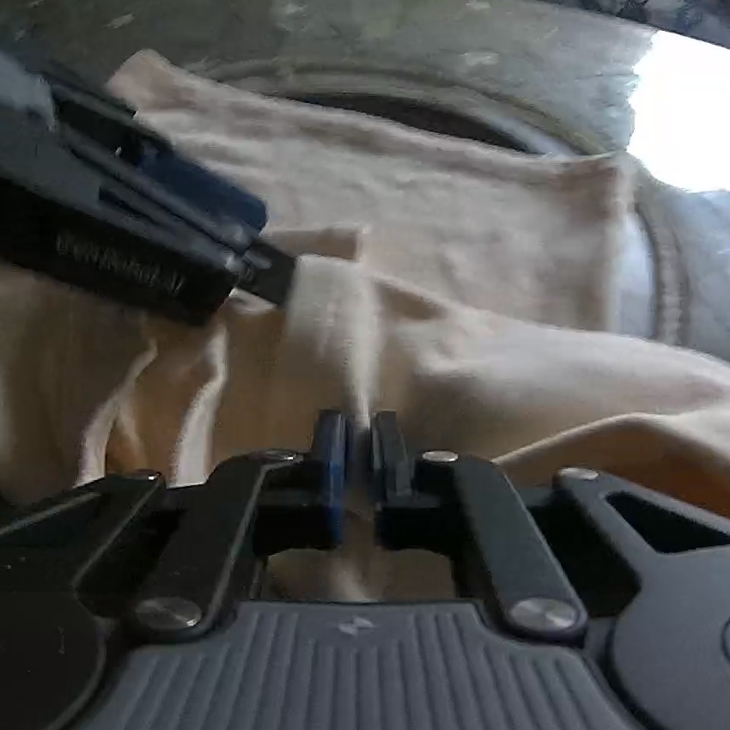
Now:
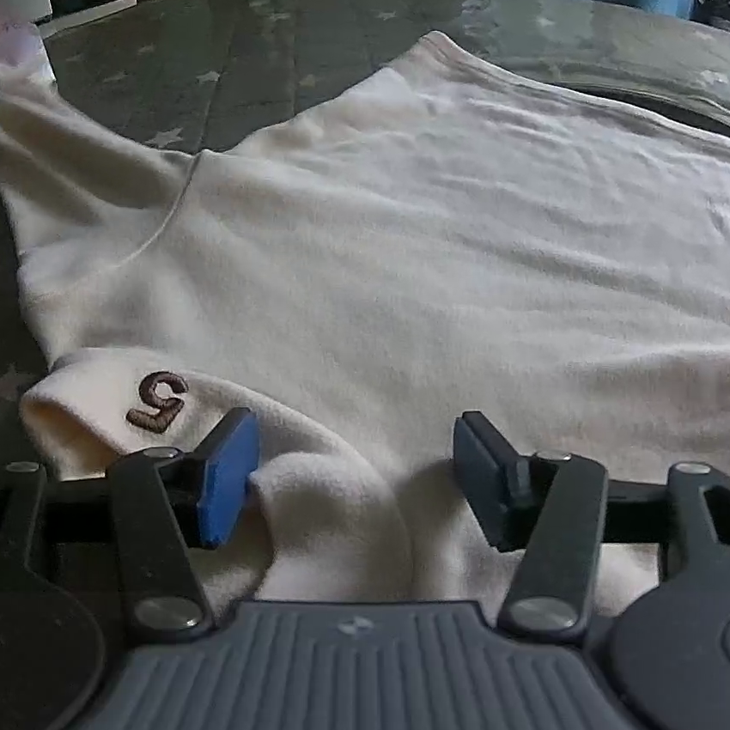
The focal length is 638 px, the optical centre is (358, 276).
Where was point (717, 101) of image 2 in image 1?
[478, 91]
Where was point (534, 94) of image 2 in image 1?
[248, 115]
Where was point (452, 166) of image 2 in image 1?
hidden
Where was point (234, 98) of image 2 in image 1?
out of view
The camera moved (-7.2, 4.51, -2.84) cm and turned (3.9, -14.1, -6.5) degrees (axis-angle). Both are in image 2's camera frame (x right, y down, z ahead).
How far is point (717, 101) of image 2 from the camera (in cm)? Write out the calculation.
Match in image 1: (478, 91)
Lens distortion: too large to triangulate
Estimated depth: about 35.8 cm
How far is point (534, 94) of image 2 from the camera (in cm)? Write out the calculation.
Match in image 1: (248, 115)
Lens distortion: too large to triangulate
Estimated depth: about 36.1 cm
